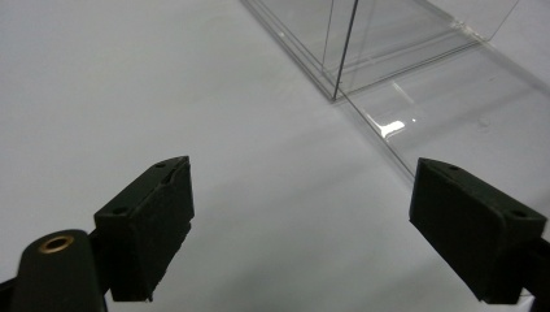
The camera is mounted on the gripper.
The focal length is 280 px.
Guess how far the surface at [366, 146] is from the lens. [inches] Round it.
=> 7 in
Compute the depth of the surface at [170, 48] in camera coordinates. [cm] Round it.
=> 22 cm
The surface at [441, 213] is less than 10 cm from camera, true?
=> yes
